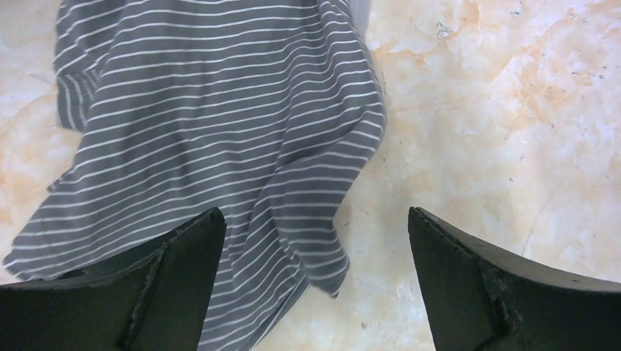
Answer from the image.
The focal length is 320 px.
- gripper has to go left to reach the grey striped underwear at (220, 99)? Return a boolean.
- true
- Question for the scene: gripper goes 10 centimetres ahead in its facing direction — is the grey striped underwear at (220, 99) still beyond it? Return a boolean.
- false
